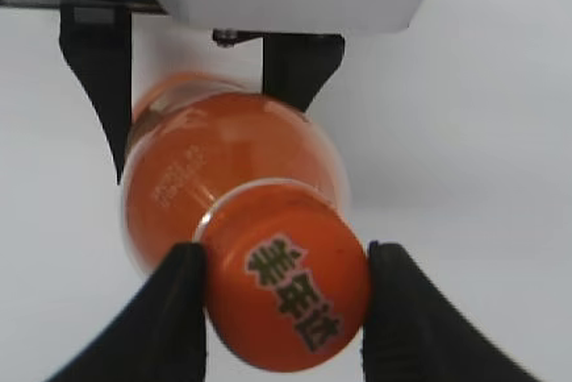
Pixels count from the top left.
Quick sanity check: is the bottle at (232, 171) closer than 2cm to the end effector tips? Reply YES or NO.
NO
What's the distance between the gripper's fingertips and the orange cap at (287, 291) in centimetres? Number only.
1.1
